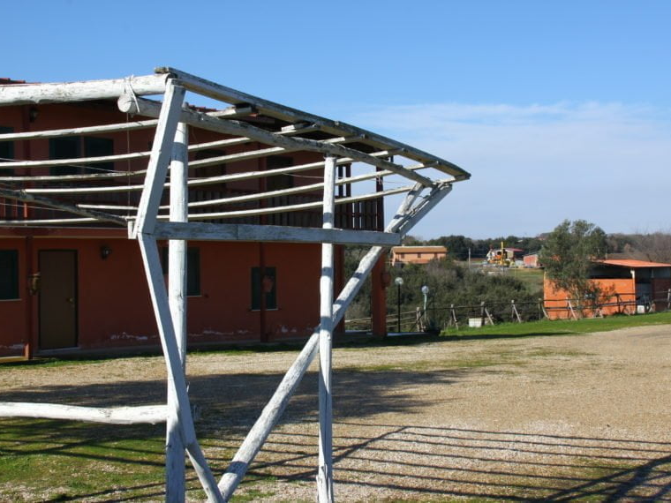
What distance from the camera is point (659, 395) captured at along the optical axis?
1231 cm

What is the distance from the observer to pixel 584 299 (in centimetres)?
3879

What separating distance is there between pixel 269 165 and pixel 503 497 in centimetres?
1752

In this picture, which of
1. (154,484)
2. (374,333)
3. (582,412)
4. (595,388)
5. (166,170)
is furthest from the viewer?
(374,333)

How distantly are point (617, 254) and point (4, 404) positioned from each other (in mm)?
75566

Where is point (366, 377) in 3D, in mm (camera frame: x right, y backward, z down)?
(547, -14553, 2196)

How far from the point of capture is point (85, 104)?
1793 centimetres

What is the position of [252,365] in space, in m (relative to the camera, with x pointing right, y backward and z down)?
(-1.64, -16.60, 2.28)

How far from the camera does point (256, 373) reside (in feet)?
49.5

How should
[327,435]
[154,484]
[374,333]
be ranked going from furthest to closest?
[374,333], [154,484], [327,435]

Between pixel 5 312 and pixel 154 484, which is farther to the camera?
pixel 5 312

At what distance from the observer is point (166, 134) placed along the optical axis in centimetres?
403

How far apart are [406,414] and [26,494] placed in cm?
520

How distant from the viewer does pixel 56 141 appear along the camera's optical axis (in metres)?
18.7

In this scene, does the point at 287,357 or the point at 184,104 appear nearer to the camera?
the point at 184,104

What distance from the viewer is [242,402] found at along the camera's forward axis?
1145 cm

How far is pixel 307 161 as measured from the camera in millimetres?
23488

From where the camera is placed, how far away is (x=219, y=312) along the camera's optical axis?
21.6 meters

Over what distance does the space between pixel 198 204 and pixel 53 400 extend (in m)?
5.04

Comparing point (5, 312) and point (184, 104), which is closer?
point (184, 104)

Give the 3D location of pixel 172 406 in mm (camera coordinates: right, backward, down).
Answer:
(-785, -4023, 747)

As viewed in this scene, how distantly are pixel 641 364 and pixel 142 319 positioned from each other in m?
11.4

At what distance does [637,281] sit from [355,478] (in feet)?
129
